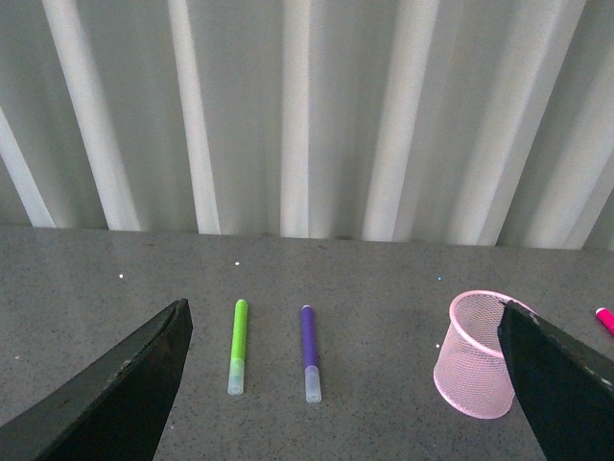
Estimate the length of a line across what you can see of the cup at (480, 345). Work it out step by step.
Actual size ≈ 12.8 cm
Edge pixels: (467, 415), (491, 291)
Size in the image = √((491 - 467)² + (415 - 291)²) = 126 px
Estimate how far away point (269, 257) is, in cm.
61.5
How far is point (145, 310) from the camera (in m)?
0.500
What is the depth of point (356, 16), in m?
0.503
